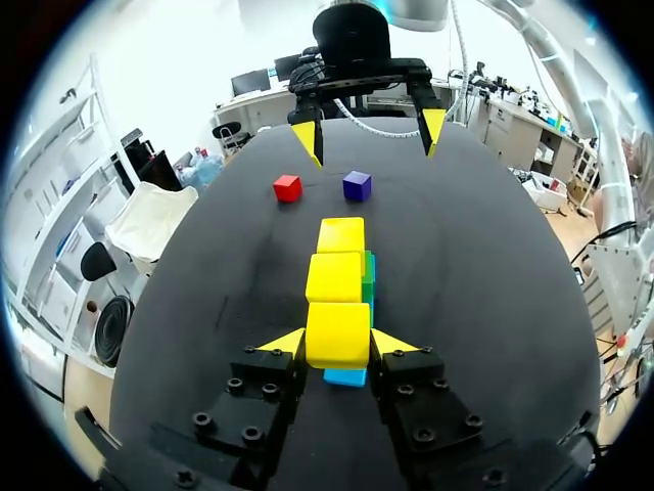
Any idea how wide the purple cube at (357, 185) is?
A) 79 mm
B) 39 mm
B) 39 mm
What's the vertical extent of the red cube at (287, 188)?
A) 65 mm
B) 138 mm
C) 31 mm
C) 31 mm
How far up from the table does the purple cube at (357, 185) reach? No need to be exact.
32 mm
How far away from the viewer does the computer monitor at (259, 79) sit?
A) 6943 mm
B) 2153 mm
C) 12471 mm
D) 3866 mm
B) 2153 mm
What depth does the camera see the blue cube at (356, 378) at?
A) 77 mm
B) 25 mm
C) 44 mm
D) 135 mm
D) 135 mm
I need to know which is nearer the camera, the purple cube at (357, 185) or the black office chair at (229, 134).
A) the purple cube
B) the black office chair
A) the purple cube
